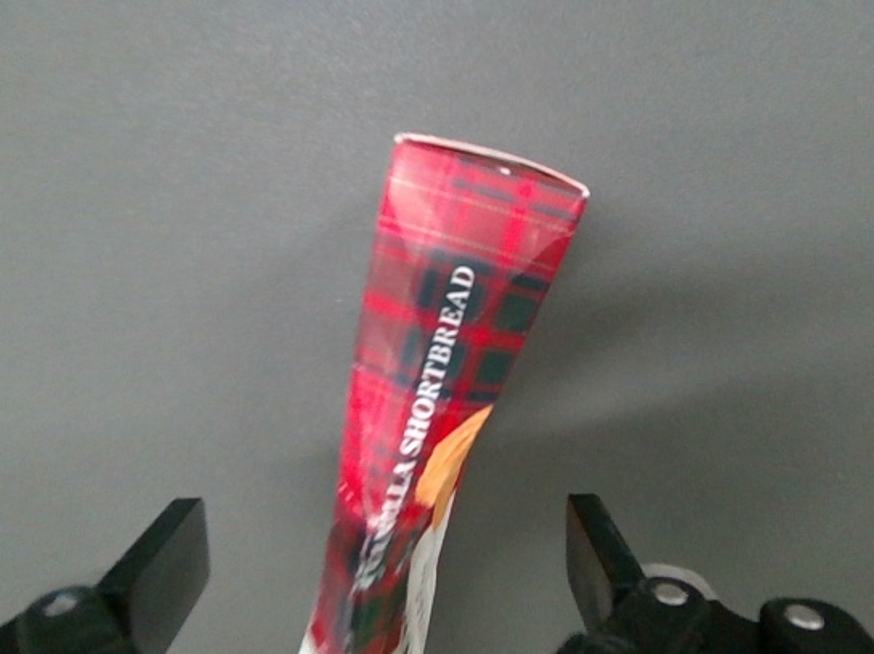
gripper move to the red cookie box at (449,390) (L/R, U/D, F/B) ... 2 centimeters right, then 4 centimeters up, then 3 centimeters back
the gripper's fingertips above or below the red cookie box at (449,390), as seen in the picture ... below
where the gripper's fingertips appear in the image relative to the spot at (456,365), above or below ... below
